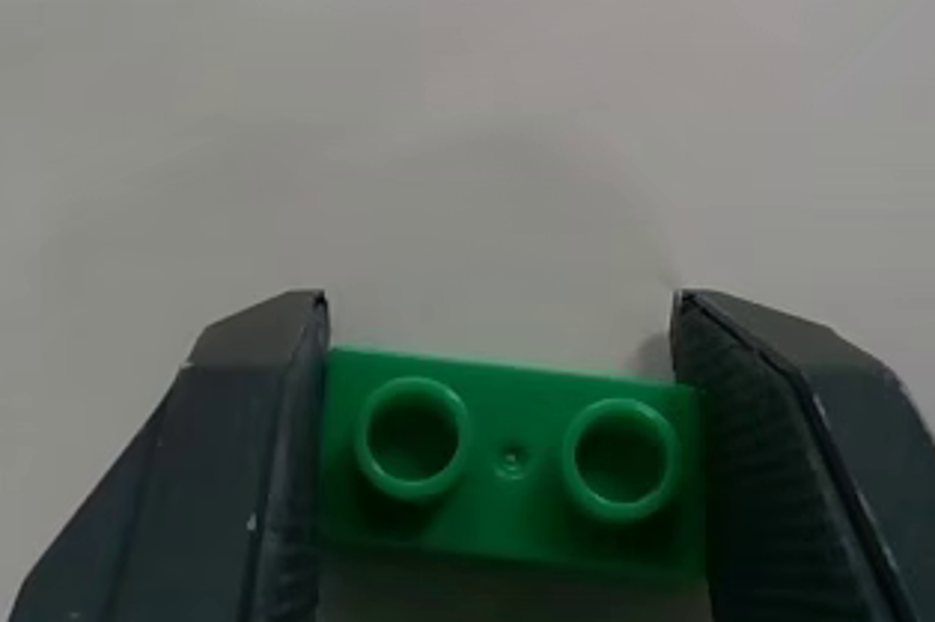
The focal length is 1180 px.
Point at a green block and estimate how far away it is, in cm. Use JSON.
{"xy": [570, 471], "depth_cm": 9.0}
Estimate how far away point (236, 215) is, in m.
0.116
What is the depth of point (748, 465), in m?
0.094
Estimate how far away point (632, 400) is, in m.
0.095
